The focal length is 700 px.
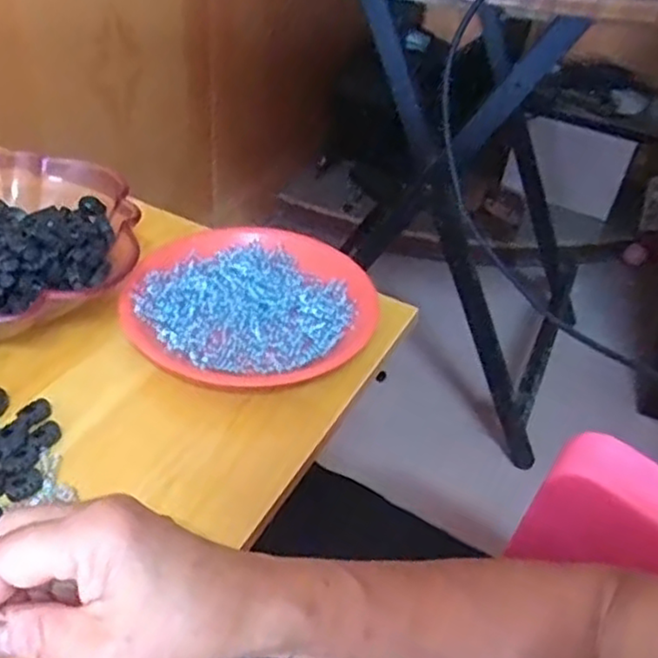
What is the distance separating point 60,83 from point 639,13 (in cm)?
68.5

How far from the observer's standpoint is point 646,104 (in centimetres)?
145.0

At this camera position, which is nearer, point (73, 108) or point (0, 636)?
point (0, 636)

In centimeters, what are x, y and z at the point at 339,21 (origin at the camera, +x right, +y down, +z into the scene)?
(1.8, -53.7, 121.5)

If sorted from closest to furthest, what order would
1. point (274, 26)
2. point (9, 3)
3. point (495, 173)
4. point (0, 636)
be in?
point (0, 636) → point (9, 3) → point (274, 26) → point (495, 173)

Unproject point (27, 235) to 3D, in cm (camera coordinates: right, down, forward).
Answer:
(-22.4, -7.0, 51.8)

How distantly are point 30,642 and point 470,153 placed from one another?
133.4 cm

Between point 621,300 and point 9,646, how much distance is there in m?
1.48

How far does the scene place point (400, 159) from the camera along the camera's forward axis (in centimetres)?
143.2

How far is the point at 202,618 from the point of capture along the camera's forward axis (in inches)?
10.13

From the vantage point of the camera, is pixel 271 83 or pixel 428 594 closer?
pixel 428 594

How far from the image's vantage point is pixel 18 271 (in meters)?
0.50

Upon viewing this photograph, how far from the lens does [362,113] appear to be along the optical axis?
1.39 metres

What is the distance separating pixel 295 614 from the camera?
0.28 metres

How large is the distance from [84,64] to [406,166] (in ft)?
2.37

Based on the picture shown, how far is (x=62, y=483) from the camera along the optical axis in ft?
1.38

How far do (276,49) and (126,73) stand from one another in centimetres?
44.3

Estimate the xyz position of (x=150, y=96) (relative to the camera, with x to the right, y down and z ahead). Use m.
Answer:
(-0.305, -0.399, 1.194)

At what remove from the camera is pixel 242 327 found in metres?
0.54

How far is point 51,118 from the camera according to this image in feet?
2.93

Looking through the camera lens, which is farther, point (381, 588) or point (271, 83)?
point (271, 83)

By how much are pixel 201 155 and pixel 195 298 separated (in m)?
0.81

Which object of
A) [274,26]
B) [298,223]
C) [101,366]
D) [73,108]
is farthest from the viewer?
[298,223]
